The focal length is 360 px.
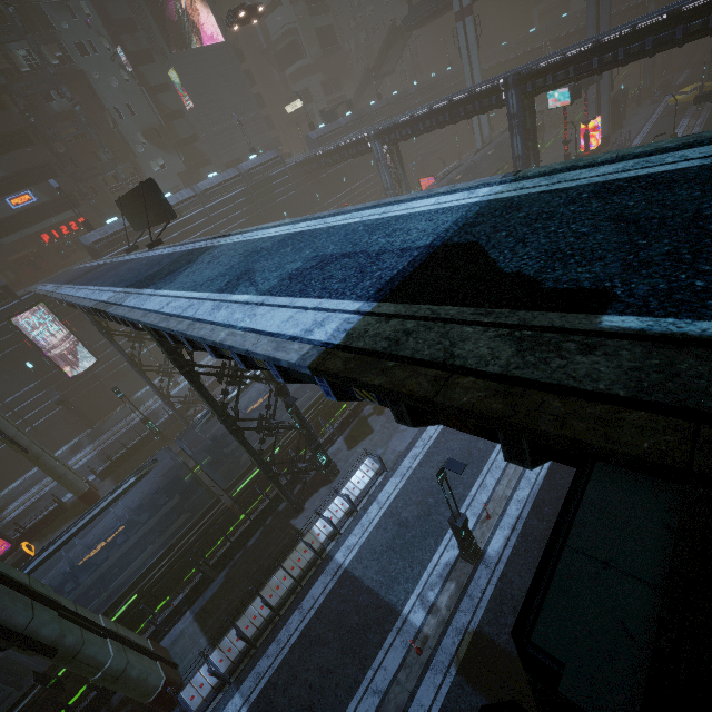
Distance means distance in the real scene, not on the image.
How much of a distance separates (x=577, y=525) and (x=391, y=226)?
17.2 feet

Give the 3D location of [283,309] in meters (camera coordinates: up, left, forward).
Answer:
(0.61, 0.97, 4.71)

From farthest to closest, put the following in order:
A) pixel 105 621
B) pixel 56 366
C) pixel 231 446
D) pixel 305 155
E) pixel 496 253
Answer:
1. pixel 305 155
2. pixel 56 366
3. pixel 231 446
4. pixel 105 621
5. pixel 496 253

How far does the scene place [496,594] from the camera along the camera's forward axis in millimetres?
11633

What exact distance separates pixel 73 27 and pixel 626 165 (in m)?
57.1

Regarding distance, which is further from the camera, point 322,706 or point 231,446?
point 231,446

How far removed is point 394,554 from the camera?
13.9 m

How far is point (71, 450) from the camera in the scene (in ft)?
102

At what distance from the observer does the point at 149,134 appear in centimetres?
4372

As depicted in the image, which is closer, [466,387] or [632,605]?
[632,605]

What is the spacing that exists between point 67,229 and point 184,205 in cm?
1459

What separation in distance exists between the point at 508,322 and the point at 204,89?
193 feet

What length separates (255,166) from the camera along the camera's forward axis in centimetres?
4125

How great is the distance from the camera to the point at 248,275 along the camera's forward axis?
22.5 feet

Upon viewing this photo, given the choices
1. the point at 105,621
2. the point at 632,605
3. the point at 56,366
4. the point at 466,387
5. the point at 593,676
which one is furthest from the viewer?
the point at 56,366

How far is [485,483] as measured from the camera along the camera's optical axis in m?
14.8

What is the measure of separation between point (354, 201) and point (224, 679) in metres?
52.2

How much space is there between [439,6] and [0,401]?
6479cm

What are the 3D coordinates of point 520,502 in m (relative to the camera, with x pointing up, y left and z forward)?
(-5.62, -6.31, 13.68)

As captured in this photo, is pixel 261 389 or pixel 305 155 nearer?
pixel 261 389

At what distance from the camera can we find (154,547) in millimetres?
15375

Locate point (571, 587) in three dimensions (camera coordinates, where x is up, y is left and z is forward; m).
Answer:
(-0.96, -0.89, 1.47)

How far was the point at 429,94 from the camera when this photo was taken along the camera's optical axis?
2395 inches
